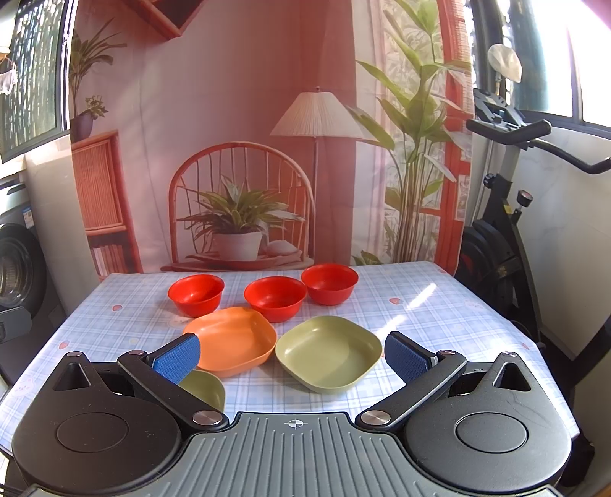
Which of these is closer to the viewer: the green plate at (328, 351) or the exercise bike at (507, 229)?
A. the green plate B. the exercise bike
Answer: A
Which has the larger distance to the camera, the printed backdrop at (244, 134) or the table at (439, 317)?
A. the printed backdrop B. the table
Answer: A
What depth does the camera see the orange plate at (232, 340) at?
A. 26.3 cm B. 49.3 cm C. 92.4 cm
Answer: B
What depth does the camera see the spot at (162, 355) at?
A. 54.2 cm B. 30.5 cm C. 17.2 cm D. 9.7 cm
Answer: D
What's the extra depth of the spot at (455, 137) beyond the spot at (278, 33)?
A. 13.9 cm B. 28.4 cm
Answer: A
